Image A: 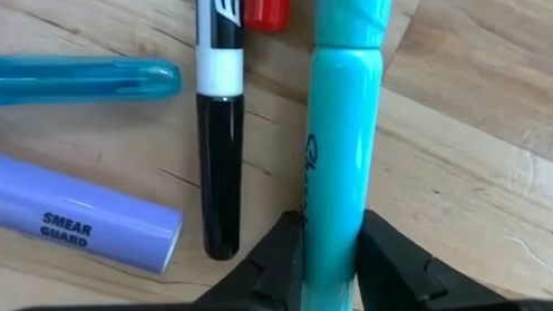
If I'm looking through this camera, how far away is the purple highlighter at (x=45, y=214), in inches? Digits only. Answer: 3.1
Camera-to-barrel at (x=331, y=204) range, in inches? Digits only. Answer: 3.3
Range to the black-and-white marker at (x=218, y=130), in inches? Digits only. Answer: 3.3
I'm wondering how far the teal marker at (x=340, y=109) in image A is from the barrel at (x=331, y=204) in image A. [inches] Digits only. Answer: 0.9
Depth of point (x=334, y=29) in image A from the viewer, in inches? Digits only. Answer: 3.0
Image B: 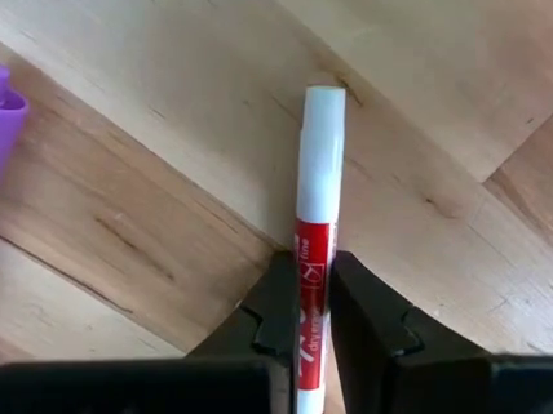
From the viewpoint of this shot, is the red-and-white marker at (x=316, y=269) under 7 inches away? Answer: yes
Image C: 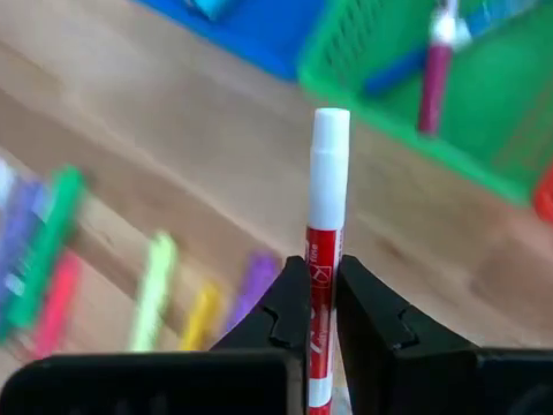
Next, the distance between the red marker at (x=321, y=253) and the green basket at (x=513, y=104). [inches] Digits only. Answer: 6.3
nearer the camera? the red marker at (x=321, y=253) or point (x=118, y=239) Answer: red marker at (x=321, y=253)
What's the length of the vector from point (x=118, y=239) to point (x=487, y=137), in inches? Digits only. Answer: 9.5
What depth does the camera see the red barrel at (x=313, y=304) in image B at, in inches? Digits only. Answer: 3.6
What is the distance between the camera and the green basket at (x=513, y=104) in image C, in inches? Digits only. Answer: 7.5
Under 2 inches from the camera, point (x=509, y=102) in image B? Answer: no
